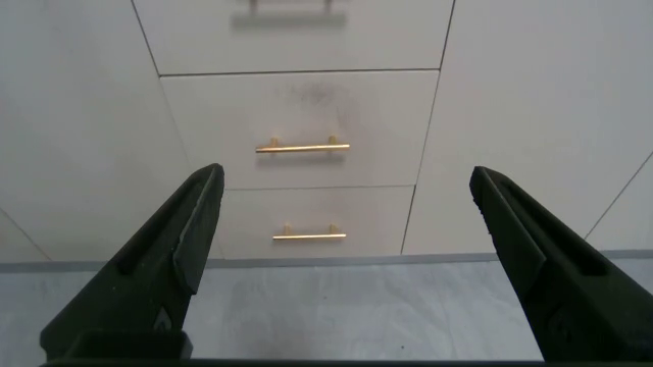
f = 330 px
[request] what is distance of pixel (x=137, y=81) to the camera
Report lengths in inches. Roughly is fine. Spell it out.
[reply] eighteen inches
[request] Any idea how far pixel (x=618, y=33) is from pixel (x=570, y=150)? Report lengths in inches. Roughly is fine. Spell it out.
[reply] eight inches
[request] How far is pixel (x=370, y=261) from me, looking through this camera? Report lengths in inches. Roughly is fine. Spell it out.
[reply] thirty-three inches
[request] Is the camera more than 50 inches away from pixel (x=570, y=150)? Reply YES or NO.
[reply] NO
